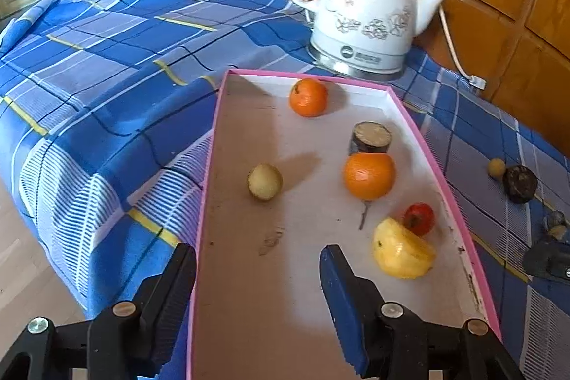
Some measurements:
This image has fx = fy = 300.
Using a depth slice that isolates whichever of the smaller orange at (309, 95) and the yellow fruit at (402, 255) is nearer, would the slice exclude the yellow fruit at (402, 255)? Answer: No
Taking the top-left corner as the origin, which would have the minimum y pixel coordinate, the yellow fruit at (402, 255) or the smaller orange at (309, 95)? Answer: The smaller orange
